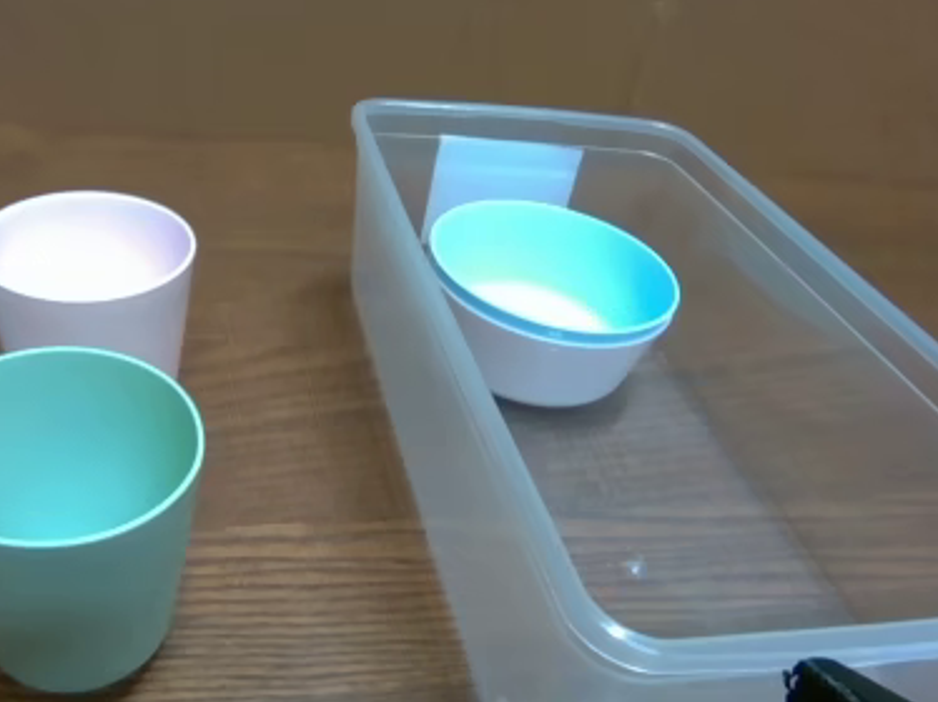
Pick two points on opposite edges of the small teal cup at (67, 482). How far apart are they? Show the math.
True span ~ 9.9 cm
Endpoints: (3, 353), (152, 652)
Apparent span = sqrt((152 - 3)**2 + (652 - 353)**2) = 334 px
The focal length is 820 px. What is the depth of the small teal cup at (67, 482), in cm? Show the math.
Depth = focal length * true span / apparent span = 820 * 9.9 / 334 = 24.3 cm
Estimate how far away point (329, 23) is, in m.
0.55
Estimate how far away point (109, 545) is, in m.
0.20
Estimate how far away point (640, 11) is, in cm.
58.5
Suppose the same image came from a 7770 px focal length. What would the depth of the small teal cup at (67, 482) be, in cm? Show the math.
Depth = focal length * true span / apparent span = 7770 * 9.9 / 334 = 230.3 cm
